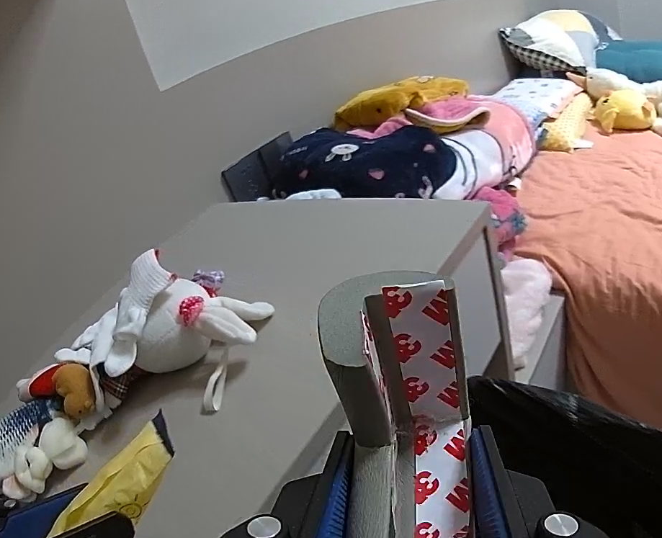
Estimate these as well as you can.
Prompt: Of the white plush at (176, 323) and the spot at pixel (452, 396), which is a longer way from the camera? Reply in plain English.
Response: Out of the white plush at (176, 323) and the spot at pixel (452, 396), the one further from the camera is the white plush at (176, 323).

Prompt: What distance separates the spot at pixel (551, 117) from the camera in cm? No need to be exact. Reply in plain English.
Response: The spot at pixel (551, 117) has a depth from the camera of 119 cm.

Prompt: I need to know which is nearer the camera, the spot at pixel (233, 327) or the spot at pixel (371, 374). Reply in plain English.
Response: Of the spot at pixel (233, 327) and the spot at pixel (371, 374), the one in front from the camera's view is the spot at pixel (371, 374).

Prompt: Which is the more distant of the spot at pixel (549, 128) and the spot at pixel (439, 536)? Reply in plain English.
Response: Between the spot at pixel (549, 128) and the spot at pixel (439, 536), the more distant from the lens is the spot at pixel (549, 128).

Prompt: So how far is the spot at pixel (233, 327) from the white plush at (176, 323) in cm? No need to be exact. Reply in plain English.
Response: The direct distance between the spot at pixel (233, 327) and the white plush at (176, 323) works out to 5 cm.

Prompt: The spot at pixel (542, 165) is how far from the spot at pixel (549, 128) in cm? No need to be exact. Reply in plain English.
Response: The Euclidean distance from the spot at pixel (549, 128) to the spot at pixel (542, 165) measures 17 cm.

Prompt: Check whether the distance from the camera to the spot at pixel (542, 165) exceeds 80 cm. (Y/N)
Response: Y

